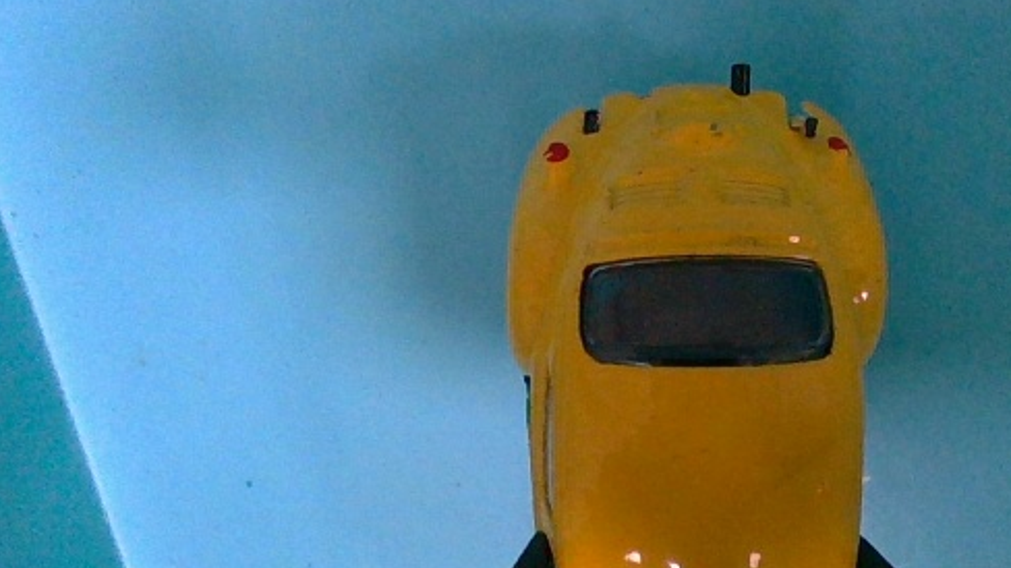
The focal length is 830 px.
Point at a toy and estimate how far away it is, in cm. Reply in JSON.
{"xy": [699, 253], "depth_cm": 8.7}
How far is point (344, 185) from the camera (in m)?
0.127
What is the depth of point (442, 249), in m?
0.127
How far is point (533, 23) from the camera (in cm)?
11.9
